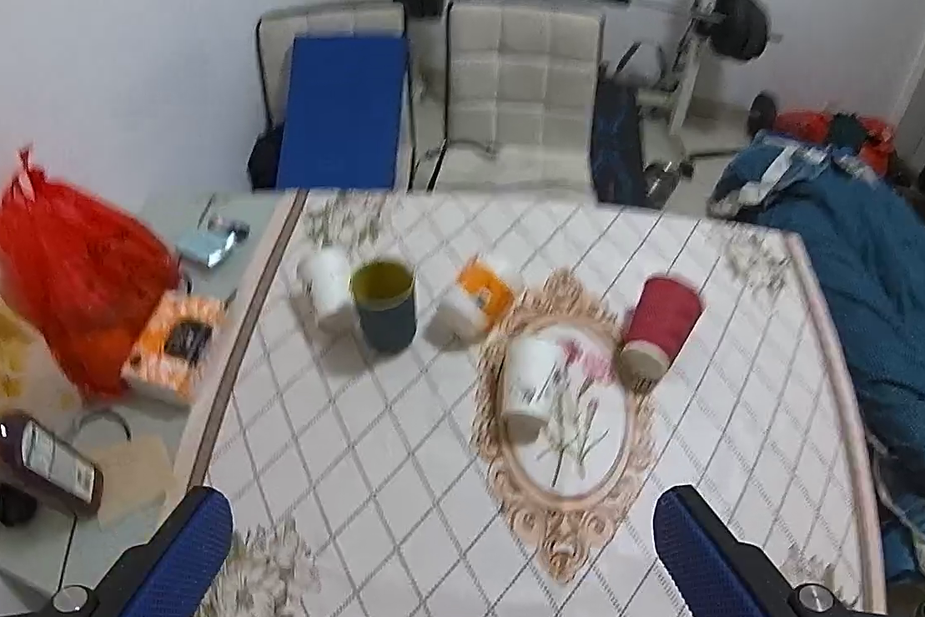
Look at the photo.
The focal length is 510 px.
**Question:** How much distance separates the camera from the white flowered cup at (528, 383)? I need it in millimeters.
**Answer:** 539 mm.

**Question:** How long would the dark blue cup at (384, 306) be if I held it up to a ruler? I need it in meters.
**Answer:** 0.119 m.

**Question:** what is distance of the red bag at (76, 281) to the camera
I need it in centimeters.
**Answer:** 52.4 cm.

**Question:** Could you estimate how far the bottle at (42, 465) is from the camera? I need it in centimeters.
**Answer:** 41.3 cm.

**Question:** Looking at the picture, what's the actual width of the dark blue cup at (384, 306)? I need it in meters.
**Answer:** 0.067 m.

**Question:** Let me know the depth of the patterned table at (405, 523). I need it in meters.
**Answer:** 0.512 m.

